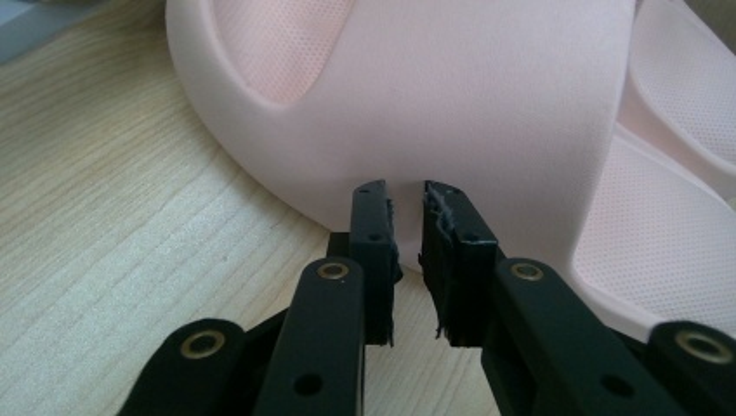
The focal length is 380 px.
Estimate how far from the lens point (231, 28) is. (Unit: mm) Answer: around 112 millimetres
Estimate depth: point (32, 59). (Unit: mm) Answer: around 126 millimetres
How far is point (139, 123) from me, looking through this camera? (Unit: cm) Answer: around 13.0 centimetres
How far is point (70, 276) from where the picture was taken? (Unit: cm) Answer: around 11.1 centimetres
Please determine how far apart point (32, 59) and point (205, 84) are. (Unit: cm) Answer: around 6.2 centimetres
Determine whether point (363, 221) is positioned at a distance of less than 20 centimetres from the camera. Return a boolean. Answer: true
